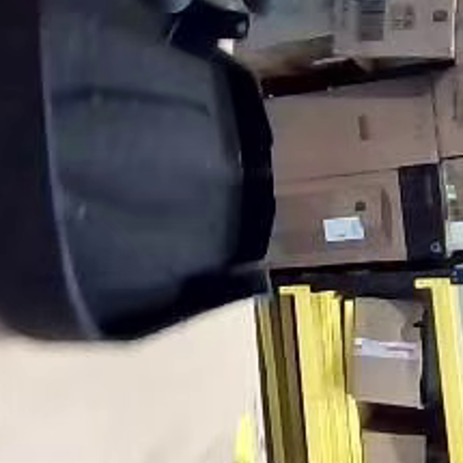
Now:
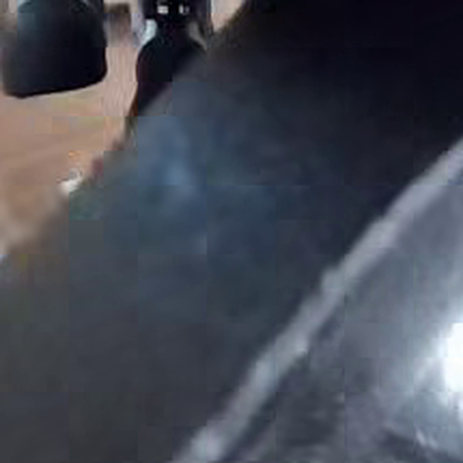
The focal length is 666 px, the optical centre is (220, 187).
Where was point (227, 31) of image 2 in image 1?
on the gripper
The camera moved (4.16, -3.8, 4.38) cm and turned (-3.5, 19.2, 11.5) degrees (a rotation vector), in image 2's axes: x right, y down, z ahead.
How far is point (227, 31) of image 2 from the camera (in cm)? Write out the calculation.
Same point in image 1: it moves with the camera, so can't triangulate
Estimated depth ≈ 7.4 cm
